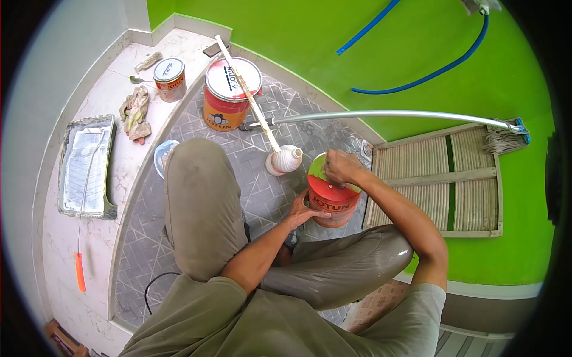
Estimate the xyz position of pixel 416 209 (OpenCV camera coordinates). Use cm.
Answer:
(27.9, 6.3, 29.3)

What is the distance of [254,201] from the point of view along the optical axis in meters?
0.693

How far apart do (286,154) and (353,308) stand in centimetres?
98.1

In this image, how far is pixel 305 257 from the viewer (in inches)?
19.92

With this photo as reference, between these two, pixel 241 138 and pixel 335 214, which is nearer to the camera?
pixel 335 214

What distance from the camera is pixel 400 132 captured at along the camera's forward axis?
0.825m

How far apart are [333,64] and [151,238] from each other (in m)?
0.959

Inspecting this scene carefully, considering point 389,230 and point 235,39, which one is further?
point 235,39

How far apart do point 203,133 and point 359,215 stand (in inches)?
32.87

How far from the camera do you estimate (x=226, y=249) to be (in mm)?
310

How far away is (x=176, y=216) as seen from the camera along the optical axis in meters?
0.242

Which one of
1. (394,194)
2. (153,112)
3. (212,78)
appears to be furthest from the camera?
(153,112)

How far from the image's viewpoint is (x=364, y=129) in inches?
35.85

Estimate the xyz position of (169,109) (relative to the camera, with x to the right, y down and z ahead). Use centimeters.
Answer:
(-39.3, -24.8, 53.2)

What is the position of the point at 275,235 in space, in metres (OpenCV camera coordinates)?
(-0.010, 0.145, 0.448)

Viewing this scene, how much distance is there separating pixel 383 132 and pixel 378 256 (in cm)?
80.6

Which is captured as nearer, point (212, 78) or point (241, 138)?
point (212, 78)

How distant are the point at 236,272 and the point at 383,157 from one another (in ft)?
3.175

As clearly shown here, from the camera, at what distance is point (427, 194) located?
2.074 ft

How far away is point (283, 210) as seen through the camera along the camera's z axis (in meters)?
0.735

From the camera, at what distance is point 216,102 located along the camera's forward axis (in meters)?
0.474

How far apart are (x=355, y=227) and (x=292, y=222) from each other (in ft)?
1.665

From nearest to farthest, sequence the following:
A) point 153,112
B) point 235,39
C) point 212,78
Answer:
point 212,78 → point 153,112 → point 235,39
